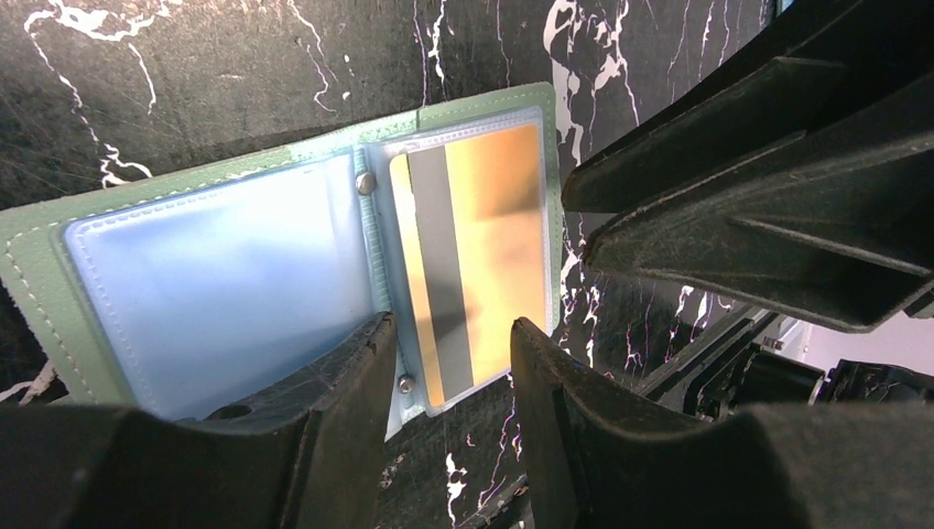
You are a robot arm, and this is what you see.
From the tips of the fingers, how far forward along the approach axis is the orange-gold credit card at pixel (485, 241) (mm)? Approximately 22 millimeters.
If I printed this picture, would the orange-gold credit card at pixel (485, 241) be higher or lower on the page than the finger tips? In the picture, the orange-gold credit card at pixel (485, 241) appears higher than the finger tips.
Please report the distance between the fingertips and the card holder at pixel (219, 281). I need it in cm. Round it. Estimated at 7 centimeters.
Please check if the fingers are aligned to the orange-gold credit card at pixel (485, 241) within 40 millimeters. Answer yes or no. yes
